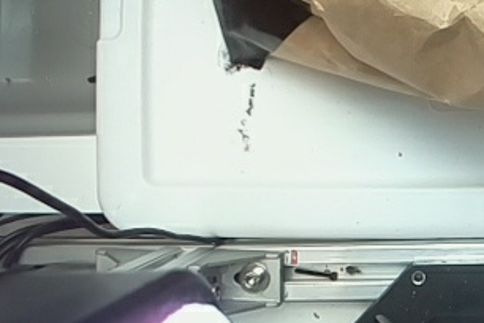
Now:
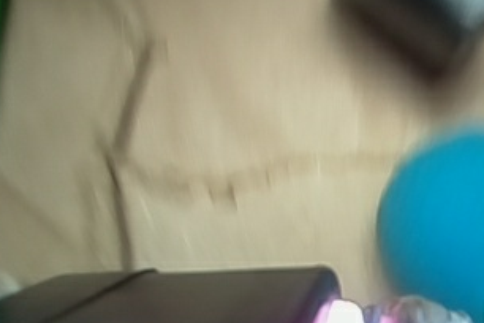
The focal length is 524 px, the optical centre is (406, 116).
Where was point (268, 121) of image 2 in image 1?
out of view
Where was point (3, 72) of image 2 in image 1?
out of view
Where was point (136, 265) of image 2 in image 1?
out of view
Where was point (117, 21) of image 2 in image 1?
out of view
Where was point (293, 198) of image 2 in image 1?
out of view
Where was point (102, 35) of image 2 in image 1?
out of view
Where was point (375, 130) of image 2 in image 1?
out of view
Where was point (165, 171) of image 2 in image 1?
out of view
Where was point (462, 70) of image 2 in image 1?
out of view
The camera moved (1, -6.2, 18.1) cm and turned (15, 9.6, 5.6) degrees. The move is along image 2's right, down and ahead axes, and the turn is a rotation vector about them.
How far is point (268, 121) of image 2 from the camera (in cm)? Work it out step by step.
Match in image 1: out of view, so can't triangulate
Estimated depth ≈ 13.3 cm
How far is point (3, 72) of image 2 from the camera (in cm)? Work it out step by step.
Match in image 1: out of view, so can't triangulate
Estimated depth ≈ 12.4 cm
